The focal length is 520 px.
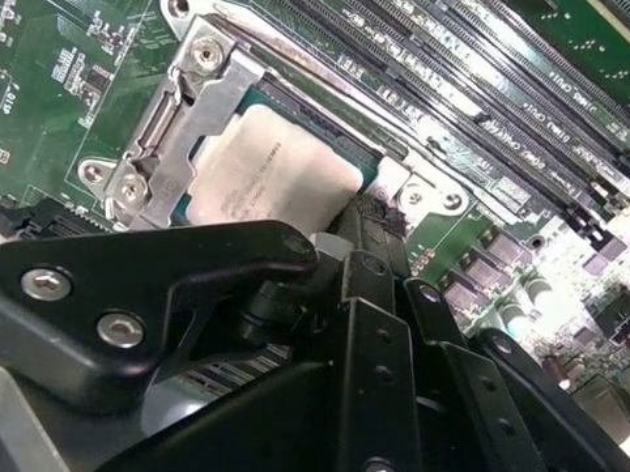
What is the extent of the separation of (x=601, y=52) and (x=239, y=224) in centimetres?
9.2

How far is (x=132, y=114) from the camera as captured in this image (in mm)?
152

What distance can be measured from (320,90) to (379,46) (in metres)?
0.019

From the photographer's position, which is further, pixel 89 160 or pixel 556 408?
pixel 89 160

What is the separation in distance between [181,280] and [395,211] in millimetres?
86

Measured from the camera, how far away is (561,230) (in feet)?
0.531

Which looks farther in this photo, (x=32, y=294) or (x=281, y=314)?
(x=281, y=314)

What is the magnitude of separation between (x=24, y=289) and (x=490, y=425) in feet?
0.231

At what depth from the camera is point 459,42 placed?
13.7 centimetres

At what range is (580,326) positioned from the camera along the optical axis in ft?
0.582

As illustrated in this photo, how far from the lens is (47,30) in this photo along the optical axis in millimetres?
143

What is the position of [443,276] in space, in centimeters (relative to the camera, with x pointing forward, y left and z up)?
(17.1, -4.3, -1.4)

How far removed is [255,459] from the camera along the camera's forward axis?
6.5 centimetres

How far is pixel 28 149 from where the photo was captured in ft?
0.517

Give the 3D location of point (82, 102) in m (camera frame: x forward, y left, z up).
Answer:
(0.151, 0.066, 0.038)

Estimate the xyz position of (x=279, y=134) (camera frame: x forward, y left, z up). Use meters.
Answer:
(0.144, 0.010, 0.028)

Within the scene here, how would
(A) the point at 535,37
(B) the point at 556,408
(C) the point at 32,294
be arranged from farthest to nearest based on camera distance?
(A) the point at 535,37 > (B) the point at 556,408 > (C) the point at 32,294

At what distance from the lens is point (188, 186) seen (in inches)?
6.02

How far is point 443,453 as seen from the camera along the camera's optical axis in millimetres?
80

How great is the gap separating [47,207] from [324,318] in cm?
10.3

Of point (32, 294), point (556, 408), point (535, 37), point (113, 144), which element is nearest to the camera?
point (32, 294)

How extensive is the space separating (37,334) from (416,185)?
0.110 metres

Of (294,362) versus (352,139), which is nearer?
(294,362)
